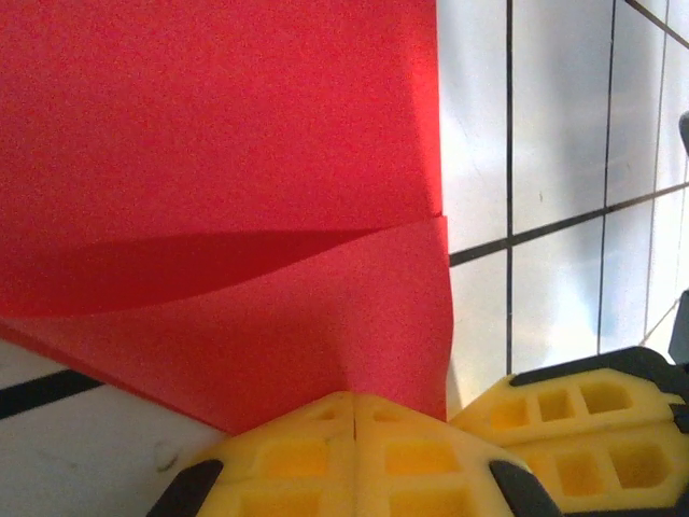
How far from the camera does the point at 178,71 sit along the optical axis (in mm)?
65

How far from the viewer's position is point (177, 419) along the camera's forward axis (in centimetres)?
7.0

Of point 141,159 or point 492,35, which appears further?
point 492,35

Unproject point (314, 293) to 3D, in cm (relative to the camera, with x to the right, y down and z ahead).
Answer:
(-0.6, 0.7, 8.6)

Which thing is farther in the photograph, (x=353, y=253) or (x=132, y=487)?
(x=353, y=253)

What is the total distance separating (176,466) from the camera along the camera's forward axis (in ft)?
0.233

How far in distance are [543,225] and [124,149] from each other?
14.7 centimetres

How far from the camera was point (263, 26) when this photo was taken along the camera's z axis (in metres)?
0.073

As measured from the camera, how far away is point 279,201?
79 mm

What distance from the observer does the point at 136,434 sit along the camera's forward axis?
66 mm

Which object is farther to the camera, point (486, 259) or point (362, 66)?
point (486, 259)

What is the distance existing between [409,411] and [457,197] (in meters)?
0.064

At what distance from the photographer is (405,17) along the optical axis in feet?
0.317

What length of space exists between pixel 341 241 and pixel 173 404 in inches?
1.74

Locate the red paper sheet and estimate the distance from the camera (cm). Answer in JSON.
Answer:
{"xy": [215, 162], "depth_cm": 7.0}

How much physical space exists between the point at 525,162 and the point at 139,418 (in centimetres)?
13.8

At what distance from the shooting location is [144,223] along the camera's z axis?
6.3cm

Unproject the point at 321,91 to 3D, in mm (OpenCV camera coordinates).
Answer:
(-4, -33, 83)
